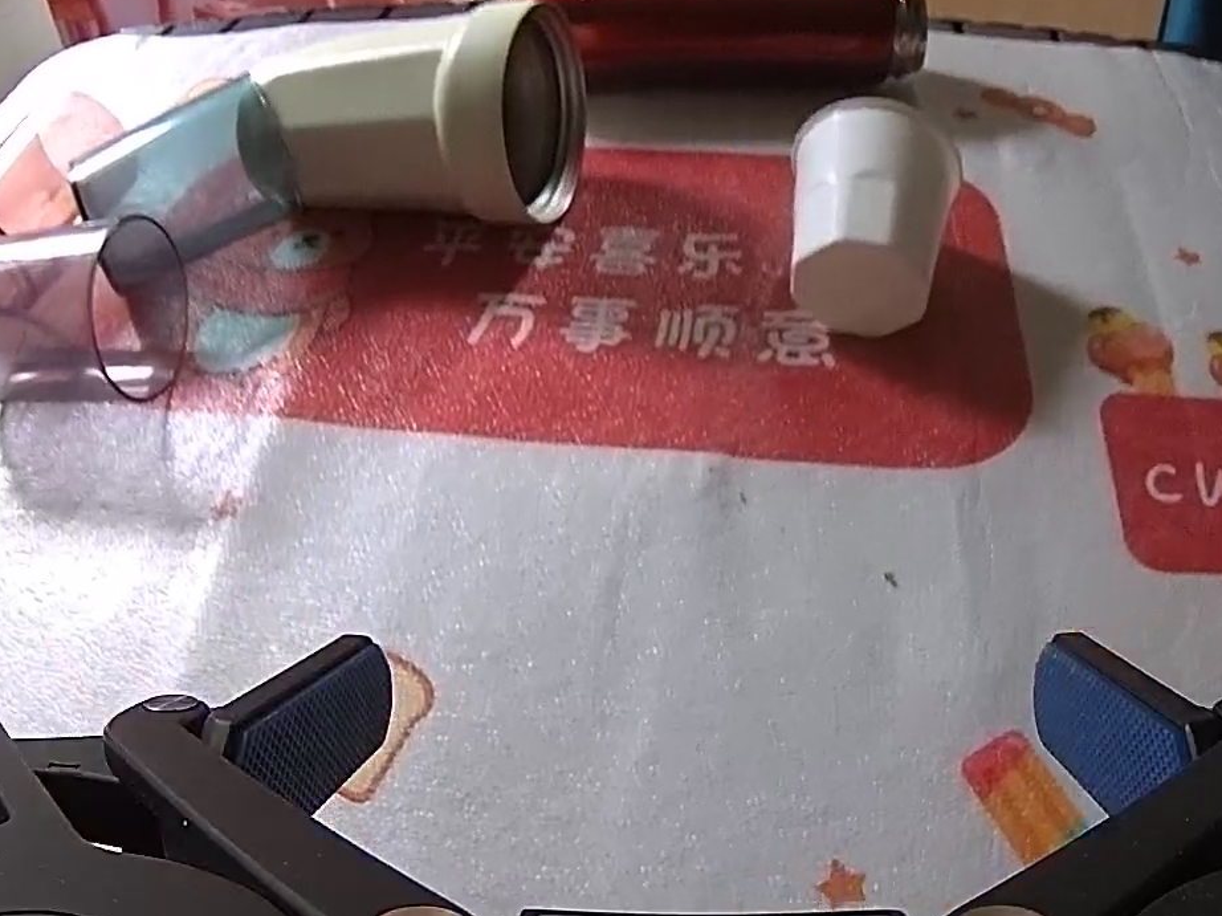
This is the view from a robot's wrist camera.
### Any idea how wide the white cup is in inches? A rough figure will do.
Approximately 2 inches.

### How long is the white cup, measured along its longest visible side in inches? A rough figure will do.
Approximately 3 inches.

